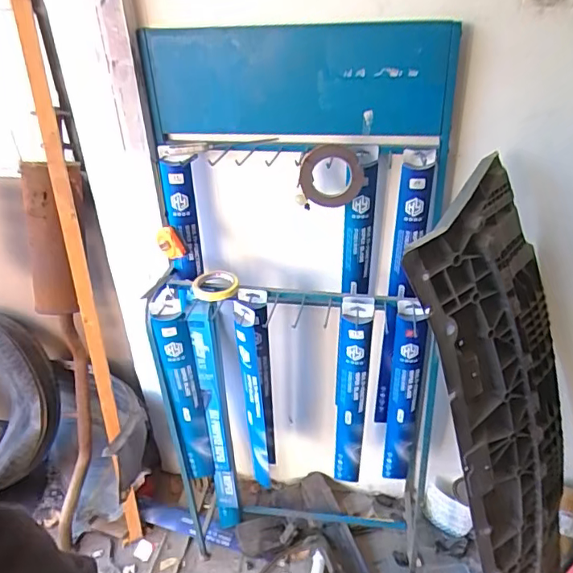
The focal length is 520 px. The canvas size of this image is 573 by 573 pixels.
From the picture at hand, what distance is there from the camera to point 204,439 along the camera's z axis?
1.253 metres

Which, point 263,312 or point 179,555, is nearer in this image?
point 263,312

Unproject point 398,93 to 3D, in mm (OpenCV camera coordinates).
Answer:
(213, -365, 979)

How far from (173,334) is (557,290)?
0.871m

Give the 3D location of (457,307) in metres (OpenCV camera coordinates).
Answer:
(0.313, 0.039, 0.944)

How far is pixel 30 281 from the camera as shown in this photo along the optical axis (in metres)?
1.471

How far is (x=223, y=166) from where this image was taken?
39.69 inches

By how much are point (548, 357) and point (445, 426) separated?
0.377 m

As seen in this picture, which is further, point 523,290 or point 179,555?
point 179,555

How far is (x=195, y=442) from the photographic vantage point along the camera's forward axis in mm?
1259

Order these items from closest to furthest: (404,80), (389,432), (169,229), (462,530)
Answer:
1. (404,80)
2. (169,229)
3. (389,432)
4. (462,530)

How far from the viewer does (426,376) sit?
3.641 feet

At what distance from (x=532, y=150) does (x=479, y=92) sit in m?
0.164

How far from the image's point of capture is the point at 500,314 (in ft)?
3.292

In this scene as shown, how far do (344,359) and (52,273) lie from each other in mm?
817

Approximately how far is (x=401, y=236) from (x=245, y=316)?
1.214 feet

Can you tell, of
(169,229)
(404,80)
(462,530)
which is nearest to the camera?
(404,80)

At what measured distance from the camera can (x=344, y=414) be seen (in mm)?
1179

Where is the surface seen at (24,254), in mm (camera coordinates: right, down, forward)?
(-725, -88, 1429)

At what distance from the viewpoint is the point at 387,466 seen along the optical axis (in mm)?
1287

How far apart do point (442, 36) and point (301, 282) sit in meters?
0.593

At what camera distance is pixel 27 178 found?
122.8 centimetres

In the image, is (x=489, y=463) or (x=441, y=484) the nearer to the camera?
(x=489, y=463)
